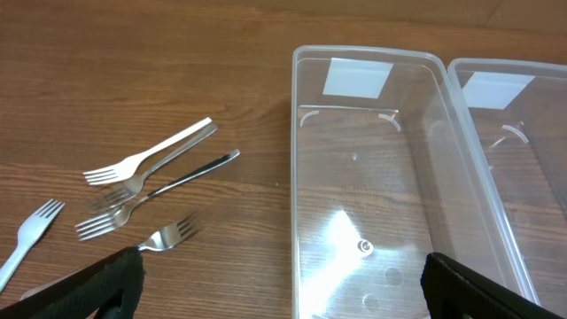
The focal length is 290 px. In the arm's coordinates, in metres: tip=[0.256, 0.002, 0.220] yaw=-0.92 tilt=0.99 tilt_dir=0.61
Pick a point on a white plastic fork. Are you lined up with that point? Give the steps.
White plastic fork: at (119, 172)
Going straight down, the gripper lands at: (267, 308)
Error right in the picture ≈ -0.190 m
Error up in the picture ≈ 0.146 m
Picture right, in the arm's axes = (cos(yaw), sin(yaw)) = (cos(-0.92), sin(-0.92)) = (0.606, -0.796)
Picture up, in the arm's axes = (-sin(yaw), cos(yaw)) = (0.796, 0.606)
Move = error right × picture right + error up × picture up = -0.190 × (0.606, -0.796) + 0.146 × (0.796, 0.606) = (0.001, 0.240) m
Target = tip + move = (0.256, 0.002) + (0.001, 0.240) = (0.257, 0.242) m
Length of the move = √(0.001² + 0.240²) = 0.240 m
Lined up (within 0.02 m)? 0.240 ≥ 0.02, so no
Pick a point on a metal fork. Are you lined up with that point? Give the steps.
Metal fork: at (107, 221)
Going straight down, the gripper lands at: (267, 308)
Error right in the picture ≈ -0.185 m
Error up in the picture ≈ 0.083 m
Picture right, in the arm's axes = (cos(yaw), sin(yaw)) = (cos(-0.92), sin(-0.92)) = (0.606, -0.796)
Picture up, in the arm's axes = (-sin(yaw), cos(yaw)) = (0.796, 0.606)
Move = error right × picture right + error up × picture up = -0.185 × (0.606, -0.796) + 0.083 × (0.796, 0.606) = (-0.046, 0.198) m
Target = tip + move = (0.256, 0.002) + (-0.046, 0.198) = (0.210, 0.200) m
Length of the move = √((-0.046)² + 0.198²) = 0.203 m
Lined up (within 0.02 m)? 0.203 ≥ 0.02, so no
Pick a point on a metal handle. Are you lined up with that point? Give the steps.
Metal handle: at (221, 160)
Going straight down, the gripper lands at: (267, 308)
Error right in the picture ≈ -0.066 m
Error up in the picture ≈ 0.169 m
Picture right, in the arm's axes = (cos(yaw), sin(yaw)) = (cos(-0.92), sin(-0.92)) = (0.606, -0.796)
Picture up, in the arm's axes = (-sin(yaw), cos(yaw)) = (0.796, 0.606)
Move = error right × picture right + error up × picture up = -0.066 × (0.606, -0.796) + 0.169 × (0.796, 0.606) = (0.095, 0.155) m
Target = tip + move = (0.256, 0.002) + (0.095, 0.155) = (0.351, 0.157) m
Length of the move = √(0.095² + 0.155²) = 0.182 m
Lined up (within 0.02 m)? 0.182 ≥ 0.02, so no
